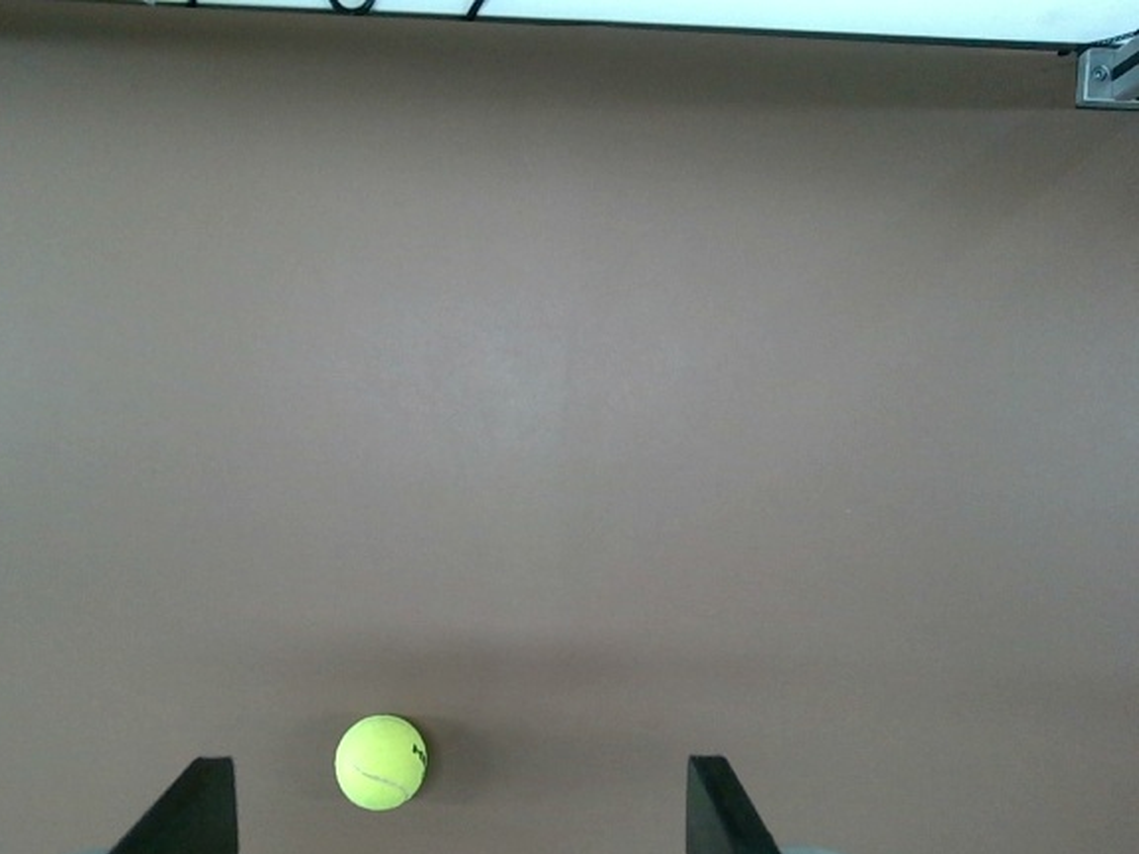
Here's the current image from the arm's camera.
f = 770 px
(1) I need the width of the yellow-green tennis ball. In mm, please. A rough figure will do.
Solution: The estimated width of the yellow-green tennis ball is 61 millimetres.
